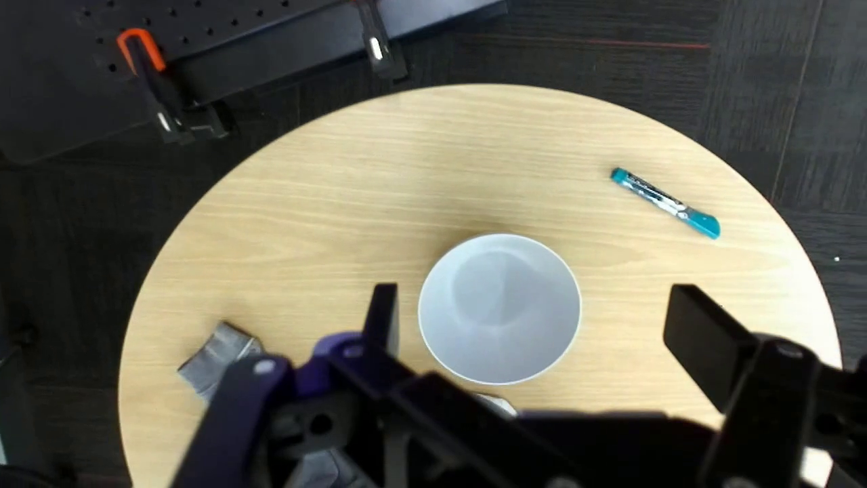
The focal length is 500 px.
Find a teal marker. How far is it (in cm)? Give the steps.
Position in the image: (700, 221)
Endpoints: (612, 172), (720, 232)
Apparent size = √((720 - 612)² + (232 - 172)²) = 124 px
Real size ≈ 14.3 cm
Distance = focal length · real size / apparent size = 500 · 14.3 / 124 = 57.7 cm
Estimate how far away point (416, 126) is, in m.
0.532
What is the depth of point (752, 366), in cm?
10.7
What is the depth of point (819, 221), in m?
1.299
